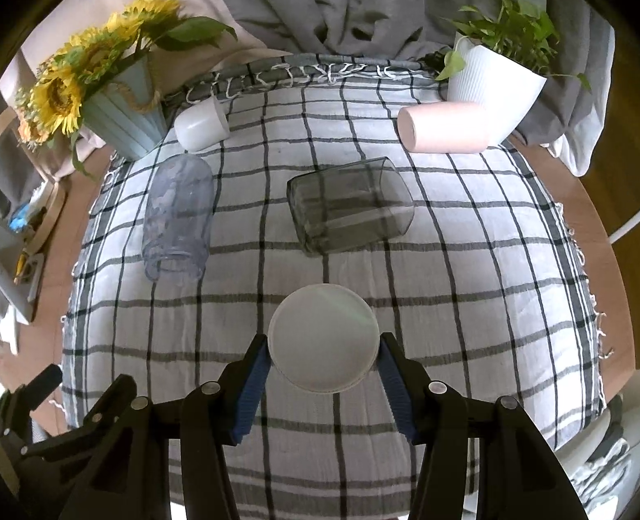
Say the depth of point (297, 138).

~30.5 cm

From the camera, how far is point (412, 323)?

~20.1 cm

For this image, is point (388, 232) less than 9 cm away from the camera? True or false?

False

Which has more distance from the camera: point (155, 361) or point (298, 171)?

Point (298, 171)

How far would I have to move to get from point (388, 232) to point (412, 323) in a straight line?

~8.2 cm

What distance separates point (242, 480) from the camera?

~14.7 cm

Distance between point (242, 480) and point (155, 361) please

~13.8 cm

depth of point (270, 264)

~23.0 cm

